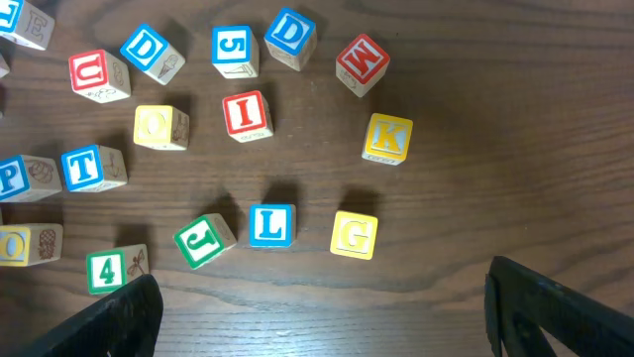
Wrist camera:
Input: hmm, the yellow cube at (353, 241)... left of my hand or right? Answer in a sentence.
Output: With respect to the fingers, the yellow cube at (353, 241) is located on the right.
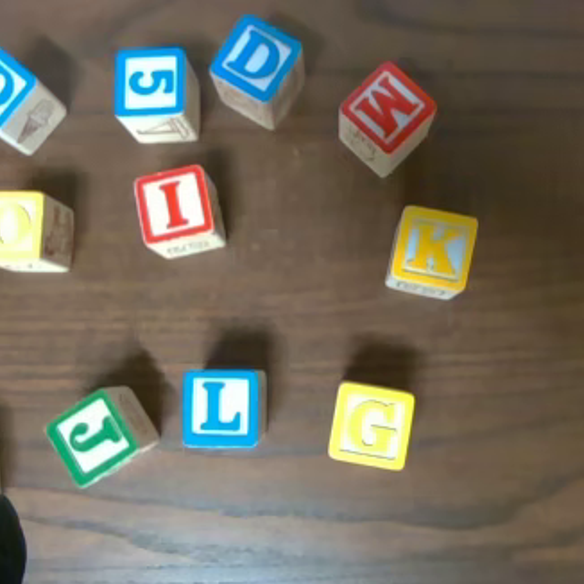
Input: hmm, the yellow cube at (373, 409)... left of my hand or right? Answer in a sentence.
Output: With respect to the fingers, the yellow cube at (373, 409) is located on the right.
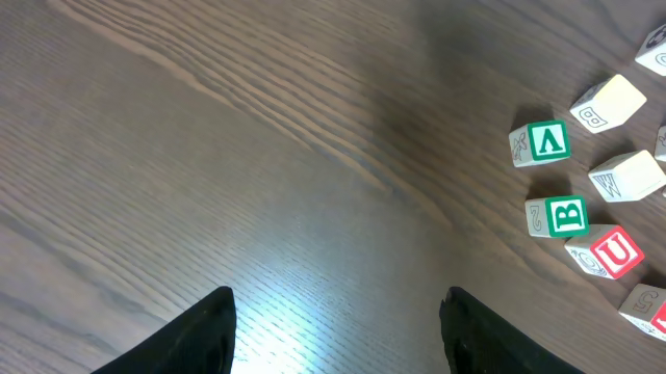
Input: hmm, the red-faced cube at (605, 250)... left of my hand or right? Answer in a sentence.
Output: With respect to the fingers, the red-faced cube at (605, 250) is located on the right.
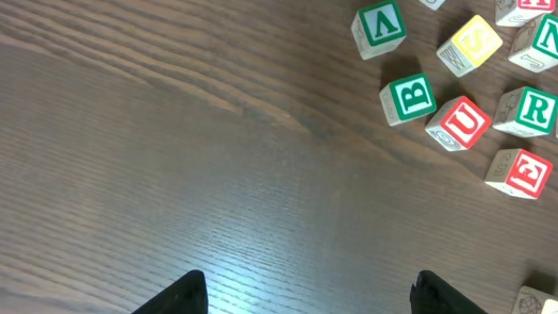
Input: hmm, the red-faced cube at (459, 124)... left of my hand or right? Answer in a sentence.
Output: With respect to the fingers, the red-faced cube at (459, 124) is located on the right.
